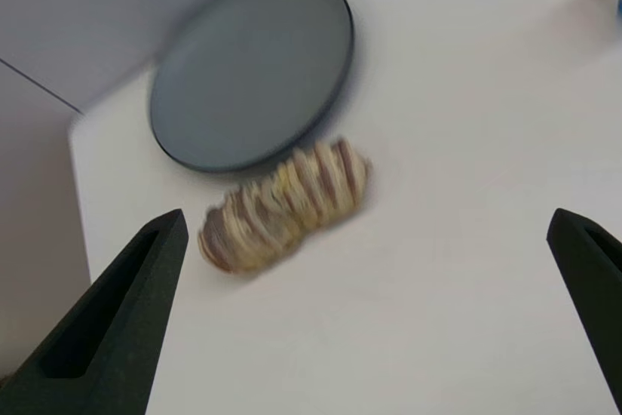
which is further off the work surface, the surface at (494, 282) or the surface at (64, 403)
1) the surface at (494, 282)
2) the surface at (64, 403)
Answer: 2
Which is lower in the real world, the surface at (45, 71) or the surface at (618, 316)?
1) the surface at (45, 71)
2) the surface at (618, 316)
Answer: 1
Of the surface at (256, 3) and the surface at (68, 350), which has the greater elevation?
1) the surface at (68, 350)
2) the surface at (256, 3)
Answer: 1
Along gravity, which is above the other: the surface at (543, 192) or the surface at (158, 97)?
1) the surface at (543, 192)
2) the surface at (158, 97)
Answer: 2
